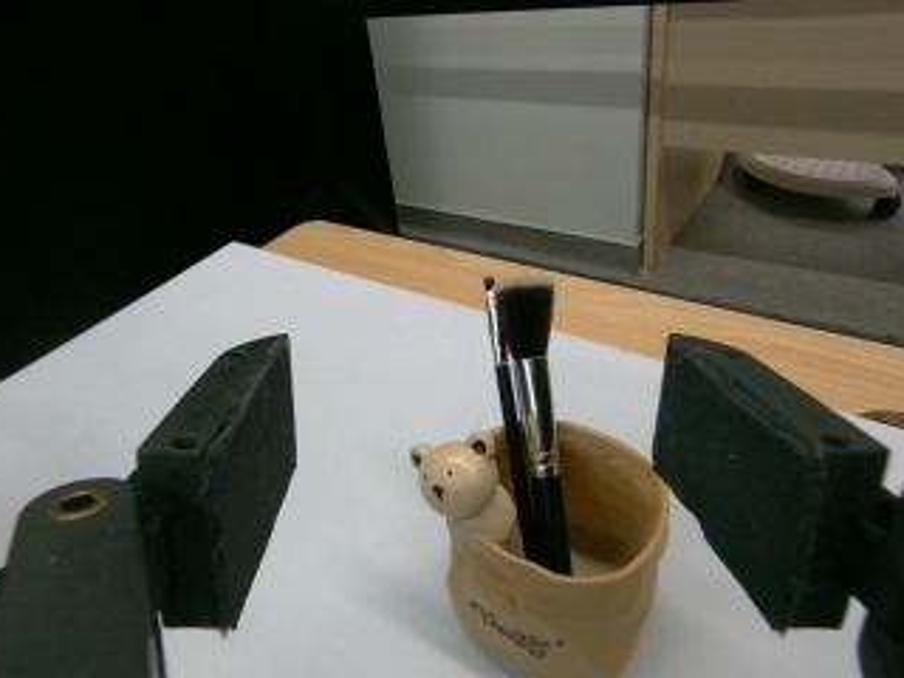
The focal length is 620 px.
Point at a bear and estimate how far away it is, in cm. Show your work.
Location: (461, 492)
Edges: (428, 505), (498, 483)
Span in the image = √((498 − 428)² + (505 − 483)²) = 73 px
True span ≈ 2.4 cm
Depth = focal length × true span / span in the image = 620 × 2.4 / 73 = 20.4 cm
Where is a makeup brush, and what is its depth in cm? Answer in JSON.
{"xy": [526, 292], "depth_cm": 23.2}
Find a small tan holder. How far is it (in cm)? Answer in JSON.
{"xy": [563, 622], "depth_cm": 20.4}
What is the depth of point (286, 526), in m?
0.32
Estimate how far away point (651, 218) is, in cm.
146.7
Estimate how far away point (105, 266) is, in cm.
114.0
